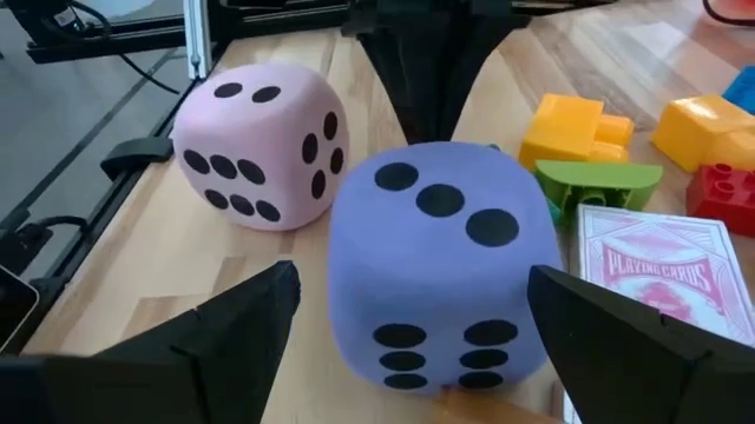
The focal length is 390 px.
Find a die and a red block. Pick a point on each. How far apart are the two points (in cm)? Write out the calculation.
Die: at (261, 131), depth: about 19.4 cm
Red block: at (722, 186), depth: about 20.3 cm
Gap in the image plane: about 24.4 cm
Depth gap = 20.3 - 19.4 = 0.9 cm
Total distance = sqrt(gap in the image plane^2 + depth gap^2) = sqrt(24.4^2 + 0.9^2) = 24.4 cm
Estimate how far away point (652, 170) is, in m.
0.204
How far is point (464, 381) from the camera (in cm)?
15.1
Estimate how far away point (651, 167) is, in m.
0.205
